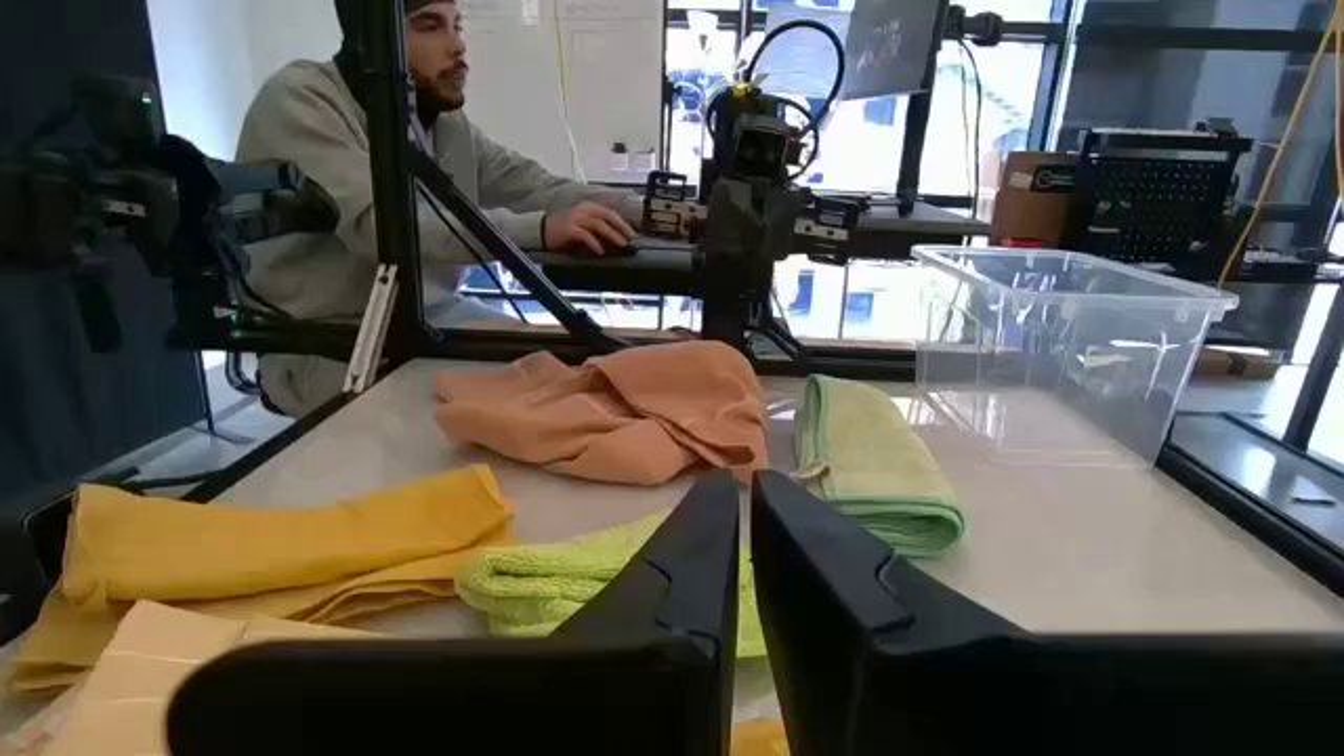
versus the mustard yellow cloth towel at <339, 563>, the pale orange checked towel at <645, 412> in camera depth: farther
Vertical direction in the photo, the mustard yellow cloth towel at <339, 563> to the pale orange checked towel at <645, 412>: up.
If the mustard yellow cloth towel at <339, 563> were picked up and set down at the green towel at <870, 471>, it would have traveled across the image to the right.
